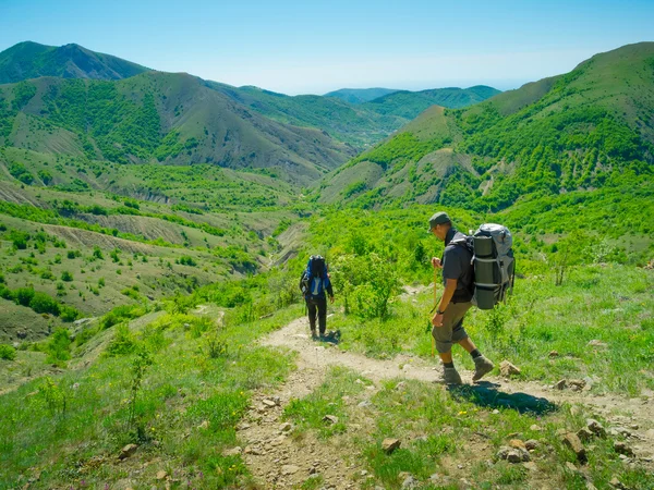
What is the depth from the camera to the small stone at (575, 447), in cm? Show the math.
Edges: (564, 433), (586, 460)
Actual size across the line of sight ~ 38.7 cm
Apparent size = sqrt((586 - 564)**2 + (460 - 433)**2) = 35 px
Focal length ~ 420 px
Distance = focal length * actual size / apparent size = 420 * 38.7 / 35 = 464.4 cm
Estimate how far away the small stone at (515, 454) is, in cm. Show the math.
Edges: (497, 452), (530, 458)
Actual size across the line of sight ~ 38.0 cm
Apparent size = sqrt((530 - 497)**2 + (458 - 452)**2) = 34 px
Distance = focal length * actual size / apparent size = 420 * 38.0 / 34 = 469.4 cm
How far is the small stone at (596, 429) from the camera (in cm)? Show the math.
Edges: (586, 421), (606, 434)
Actual size across the line of sight ~ 28.4 cm
Apparent size = sqrt((606 - 586)**2 + (434 - 421)**2) = 24 px
Distance = focal length * actual size / apparent size = 420 * 28.4 / 24 = 497.0 cm
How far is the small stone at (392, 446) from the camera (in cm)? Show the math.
Edges: (381, 444), (400, 444)
Actual size across the line of sight ~ 24.7 cm
Apparent size = 400 - 381 = 19 px
Distance = focal length * actual size / apparent size = 420 * 24.7 / 19 = 546.0 cm
